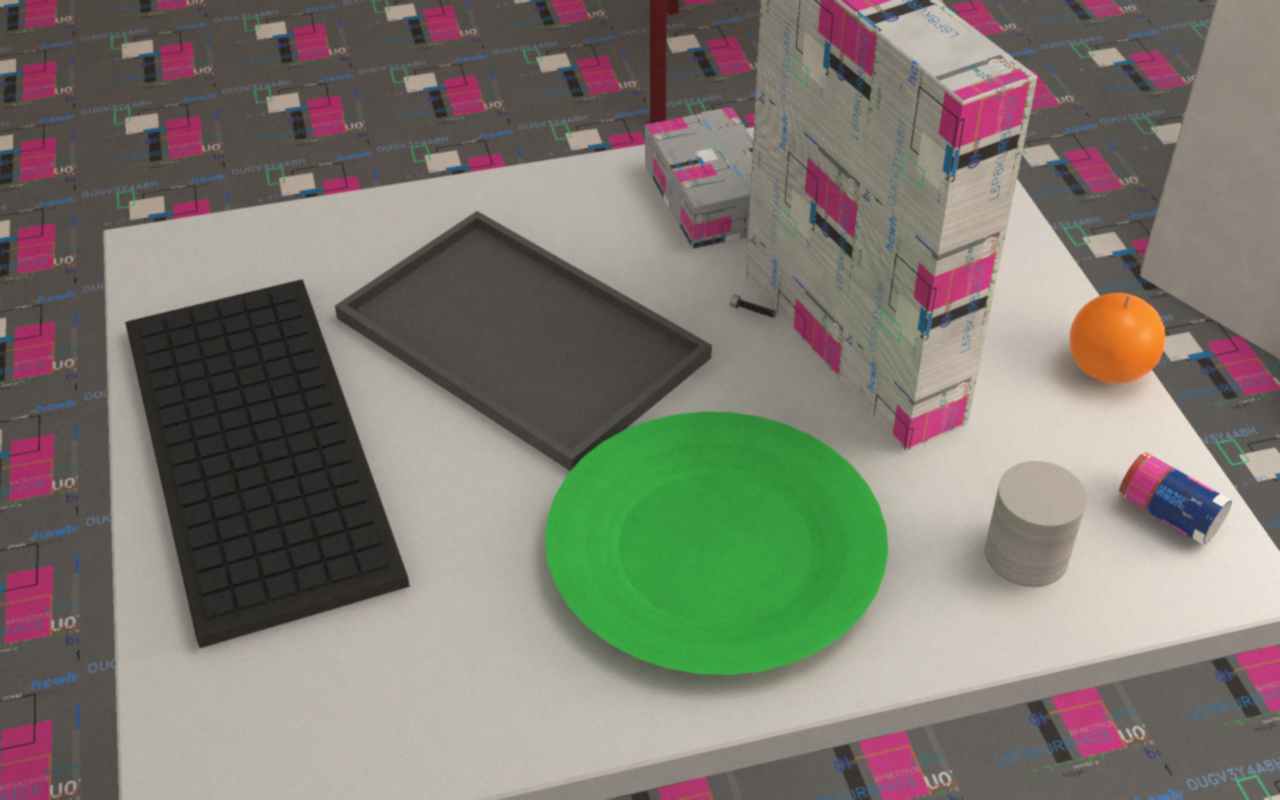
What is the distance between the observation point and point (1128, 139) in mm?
2670

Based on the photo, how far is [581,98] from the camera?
276.7 centimetres

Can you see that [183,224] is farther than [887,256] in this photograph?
Yes

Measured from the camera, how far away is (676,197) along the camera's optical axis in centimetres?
122.1

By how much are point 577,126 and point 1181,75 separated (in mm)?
1076

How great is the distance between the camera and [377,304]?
1167 millimetres

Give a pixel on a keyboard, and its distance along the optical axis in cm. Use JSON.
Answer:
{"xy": [260, 464], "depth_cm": 103.9}

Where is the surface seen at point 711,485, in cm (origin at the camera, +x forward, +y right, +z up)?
(103.6, 4.7, -5.6)

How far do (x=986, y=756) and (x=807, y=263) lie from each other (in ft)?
3.061

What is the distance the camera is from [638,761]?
2.933ft

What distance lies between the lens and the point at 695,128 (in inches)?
49.37

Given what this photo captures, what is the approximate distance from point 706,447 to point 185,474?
341 millimetres

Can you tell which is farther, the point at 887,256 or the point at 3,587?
the point at 3,587

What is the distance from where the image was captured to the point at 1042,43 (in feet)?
9.452

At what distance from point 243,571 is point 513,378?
0.787 feet

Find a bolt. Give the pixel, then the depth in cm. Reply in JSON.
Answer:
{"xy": [751, 306], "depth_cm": 115.7}

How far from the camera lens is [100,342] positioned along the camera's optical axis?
233.1 cm

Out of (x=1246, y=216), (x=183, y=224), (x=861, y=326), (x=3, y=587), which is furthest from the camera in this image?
(x=1246, y=216)

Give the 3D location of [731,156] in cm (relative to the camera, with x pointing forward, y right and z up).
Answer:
(122.8, 7.1, 18.9)
